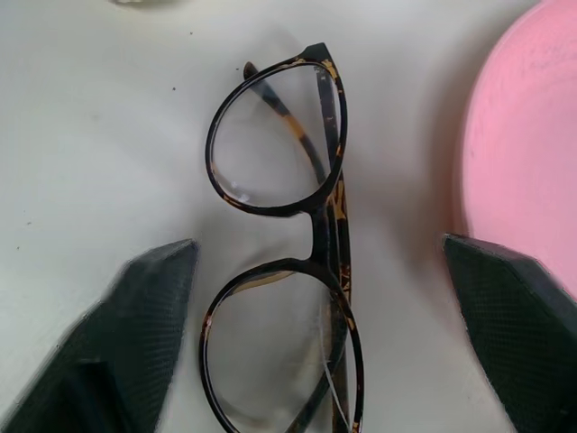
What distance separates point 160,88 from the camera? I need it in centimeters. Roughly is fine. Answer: 13 centimeters, roughly.
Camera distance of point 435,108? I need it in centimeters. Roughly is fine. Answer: Its depth is about 14 centimeters.
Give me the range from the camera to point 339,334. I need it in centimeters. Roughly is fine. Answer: About 12 centimeters from the camera.
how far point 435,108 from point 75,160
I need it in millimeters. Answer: Around 131 millimeters.
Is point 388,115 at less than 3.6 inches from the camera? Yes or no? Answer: no
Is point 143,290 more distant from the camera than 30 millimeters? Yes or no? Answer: yes
